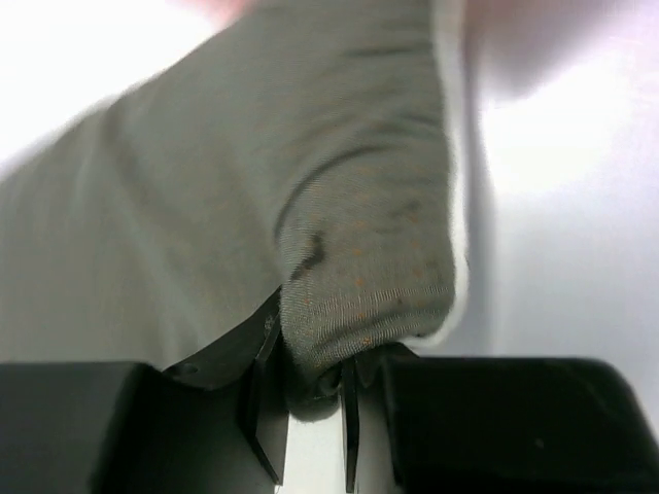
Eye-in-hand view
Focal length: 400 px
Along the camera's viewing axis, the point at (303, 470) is 214 millimeters out.
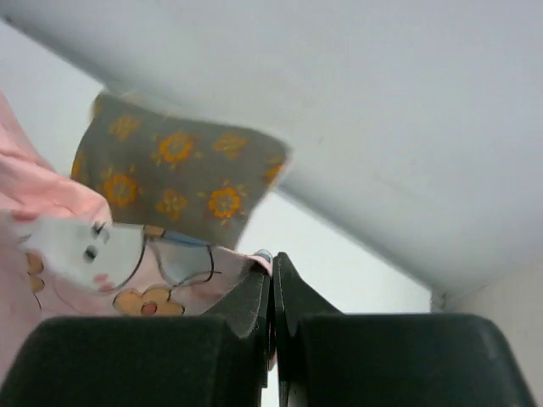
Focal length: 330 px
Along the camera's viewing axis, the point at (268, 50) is 582 millimeters out.
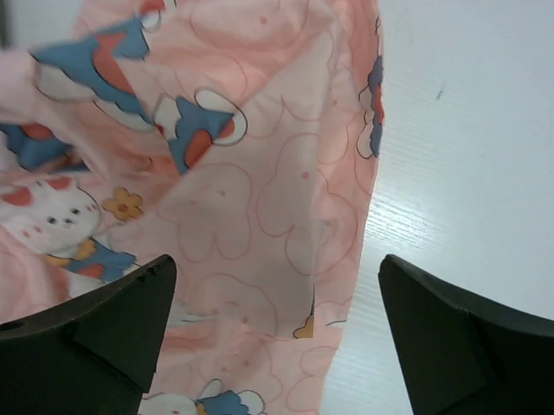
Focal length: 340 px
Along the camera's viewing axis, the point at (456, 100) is 253 millimeters out.
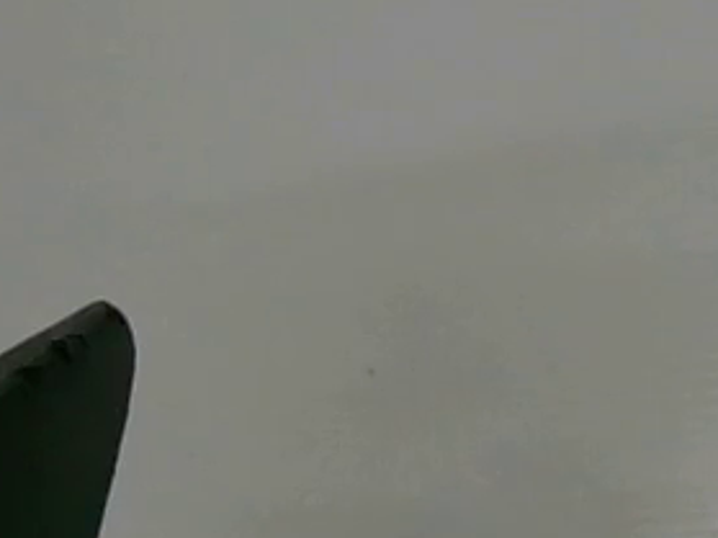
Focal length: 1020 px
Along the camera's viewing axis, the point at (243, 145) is 313 millimeters out.
